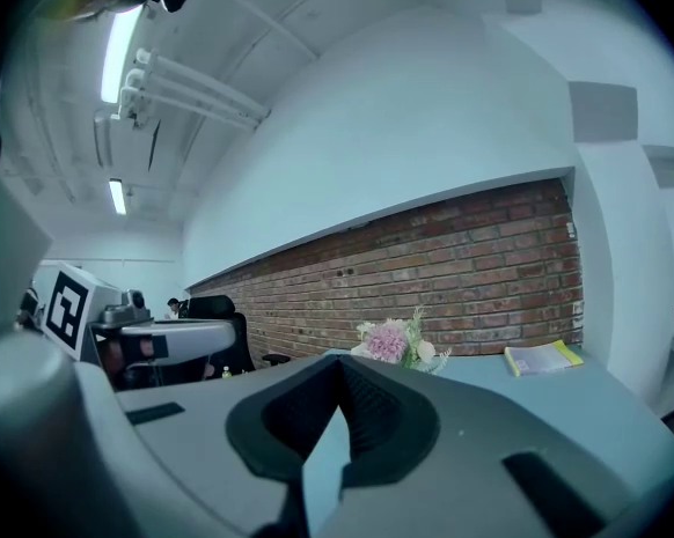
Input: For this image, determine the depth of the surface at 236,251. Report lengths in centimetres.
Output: 146.3 cm
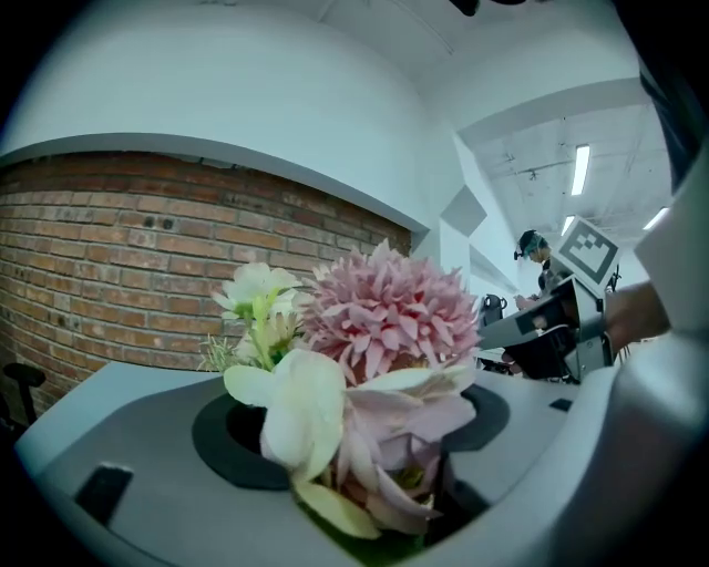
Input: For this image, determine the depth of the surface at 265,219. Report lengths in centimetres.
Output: 50.3 cm
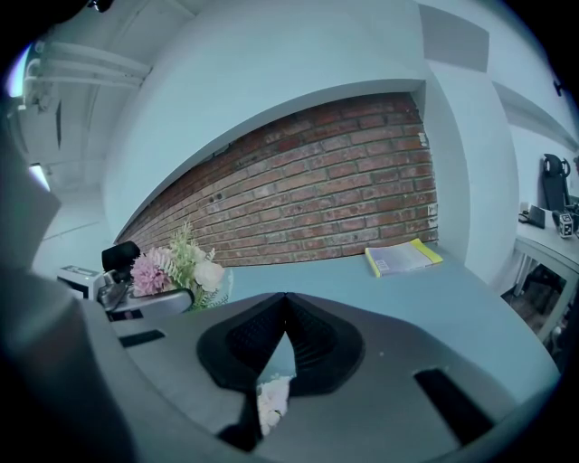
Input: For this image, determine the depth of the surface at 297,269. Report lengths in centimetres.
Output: 61.8 cm
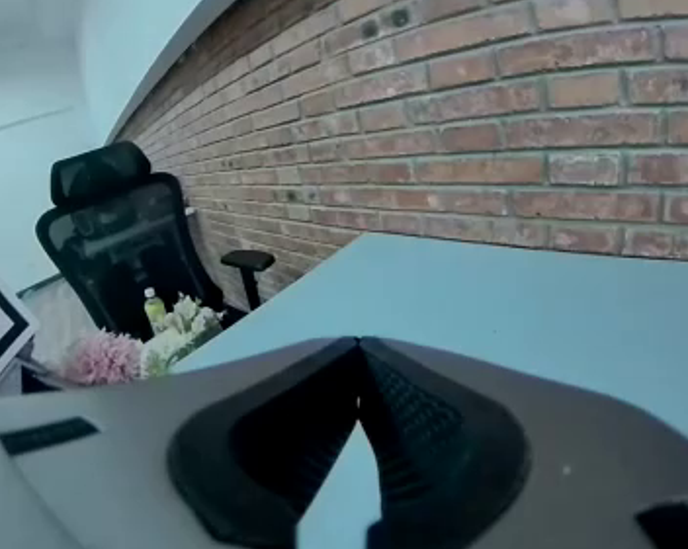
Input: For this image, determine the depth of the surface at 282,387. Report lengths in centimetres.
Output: 7.7 cm
